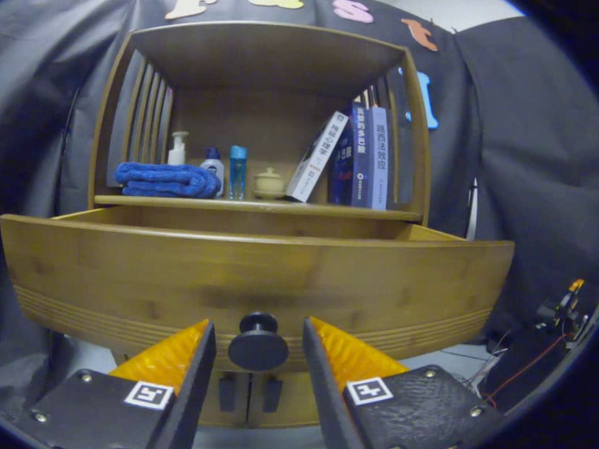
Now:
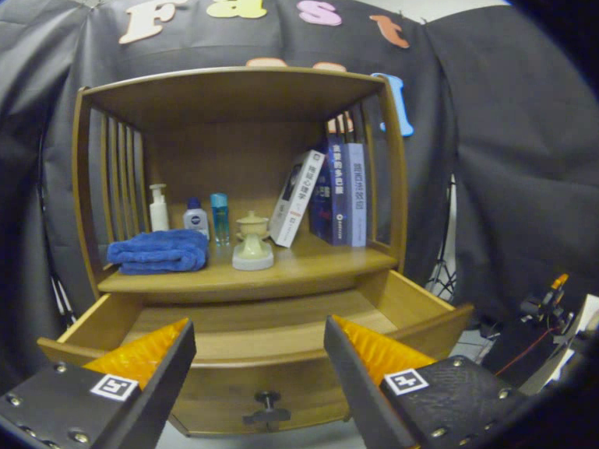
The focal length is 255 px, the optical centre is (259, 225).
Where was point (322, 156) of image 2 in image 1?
[346, 118]
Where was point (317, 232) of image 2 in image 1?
[335, 197]
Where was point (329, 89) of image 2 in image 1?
[358, 55]
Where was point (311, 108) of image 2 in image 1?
[340, 79]
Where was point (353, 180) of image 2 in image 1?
[375, 140]
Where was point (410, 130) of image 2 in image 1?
[435, 123]
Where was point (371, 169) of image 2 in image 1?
[393, 129]
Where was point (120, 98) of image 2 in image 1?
[163, 42]
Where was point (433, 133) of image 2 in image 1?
[457, 132]
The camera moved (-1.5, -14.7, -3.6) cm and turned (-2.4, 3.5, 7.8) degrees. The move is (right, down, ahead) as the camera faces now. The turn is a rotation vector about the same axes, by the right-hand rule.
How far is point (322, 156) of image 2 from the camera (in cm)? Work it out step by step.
Match in image 1: (346, 118)
Lens distortion: too large to triangulate
Depth ≈ 55.0 cm
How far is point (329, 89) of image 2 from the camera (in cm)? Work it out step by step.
Match in image 1: (358, 55)
Lens distortion: too large to triangulate
Depth ≈ 42.7 cm
